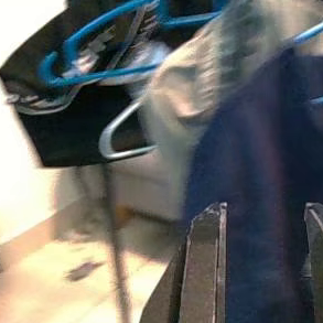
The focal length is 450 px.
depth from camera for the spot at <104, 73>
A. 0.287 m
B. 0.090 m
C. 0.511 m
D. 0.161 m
C
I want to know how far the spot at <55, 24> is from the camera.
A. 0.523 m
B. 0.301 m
A
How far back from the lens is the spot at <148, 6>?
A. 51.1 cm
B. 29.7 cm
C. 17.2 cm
A
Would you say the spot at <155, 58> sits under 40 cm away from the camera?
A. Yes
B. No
B
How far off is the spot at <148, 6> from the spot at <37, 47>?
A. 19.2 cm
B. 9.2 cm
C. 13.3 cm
C
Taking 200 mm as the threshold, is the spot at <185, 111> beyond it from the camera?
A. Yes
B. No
A
